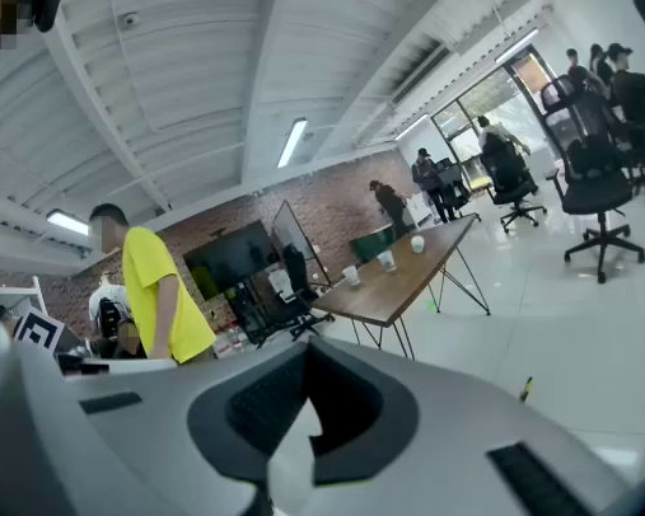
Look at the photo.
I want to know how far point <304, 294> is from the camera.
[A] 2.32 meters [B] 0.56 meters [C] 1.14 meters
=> A
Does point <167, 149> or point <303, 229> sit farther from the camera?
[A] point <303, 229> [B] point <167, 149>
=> A
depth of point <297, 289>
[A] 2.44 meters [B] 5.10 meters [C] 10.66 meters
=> A
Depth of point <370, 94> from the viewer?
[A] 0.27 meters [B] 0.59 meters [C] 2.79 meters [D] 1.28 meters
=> C
